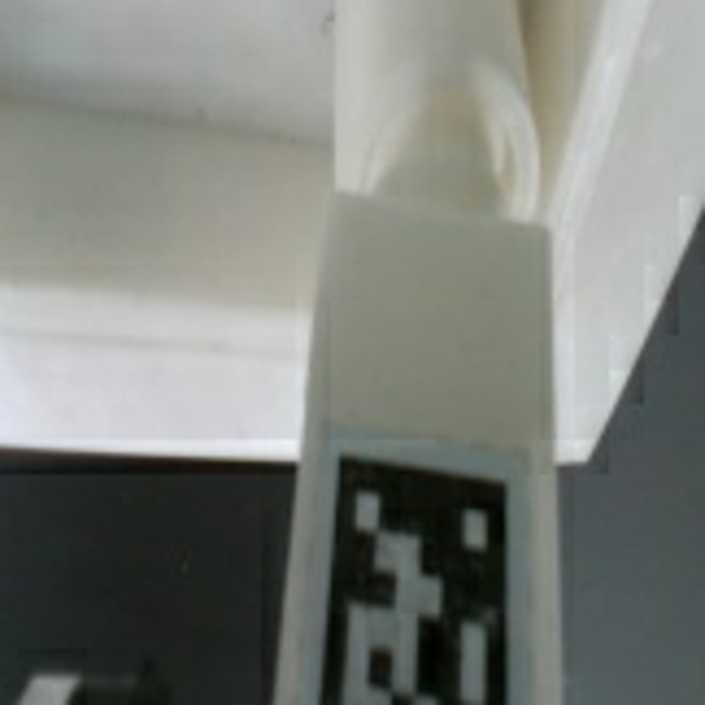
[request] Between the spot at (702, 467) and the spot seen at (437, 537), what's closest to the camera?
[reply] spot seen at (437, 537)
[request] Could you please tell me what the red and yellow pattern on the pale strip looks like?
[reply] It's black and white, with blocky squares.
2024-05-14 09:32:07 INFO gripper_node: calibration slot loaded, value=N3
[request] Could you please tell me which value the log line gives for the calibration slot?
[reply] The log line gives the value N3.
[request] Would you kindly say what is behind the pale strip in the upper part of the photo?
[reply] A white object with straight edges.
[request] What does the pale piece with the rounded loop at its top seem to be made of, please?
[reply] It looks like plastic.
